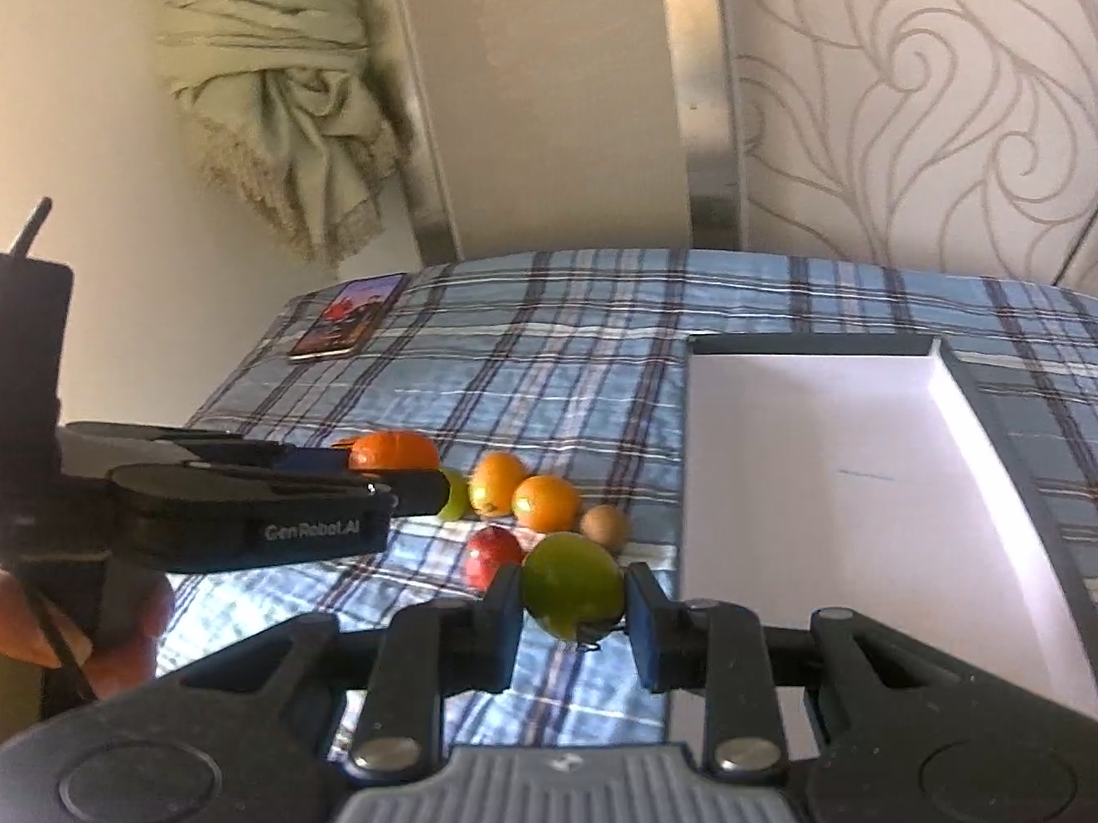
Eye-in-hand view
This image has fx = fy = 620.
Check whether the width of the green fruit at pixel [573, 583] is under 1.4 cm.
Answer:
No
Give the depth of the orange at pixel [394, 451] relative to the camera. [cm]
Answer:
24.7 cm, roughly.
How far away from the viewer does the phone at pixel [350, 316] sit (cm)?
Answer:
I'd estimate 58.7 cm.
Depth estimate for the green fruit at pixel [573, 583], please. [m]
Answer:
About 0.136 m from the camera.
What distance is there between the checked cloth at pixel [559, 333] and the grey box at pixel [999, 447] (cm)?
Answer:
roughly 34.0 cm
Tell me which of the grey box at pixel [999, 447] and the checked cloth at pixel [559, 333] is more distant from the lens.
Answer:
Probably the checked cloth.
